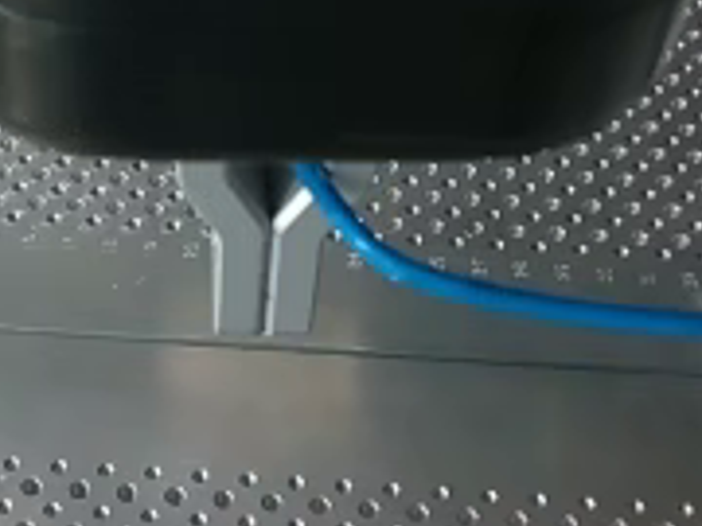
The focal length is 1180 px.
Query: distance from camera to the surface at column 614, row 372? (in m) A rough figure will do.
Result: 0.56 metres
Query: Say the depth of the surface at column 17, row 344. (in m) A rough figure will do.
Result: 0.52 metres
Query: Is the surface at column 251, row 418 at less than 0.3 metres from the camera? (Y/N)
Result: N
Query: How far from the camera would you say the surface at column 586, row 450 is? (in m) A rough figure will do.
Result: 0.53 metres
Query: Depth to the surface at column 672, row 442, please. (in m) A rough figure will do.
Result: 0.54 metres
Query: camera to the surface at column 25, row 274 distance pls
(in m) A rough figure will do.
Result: 0.55 metres
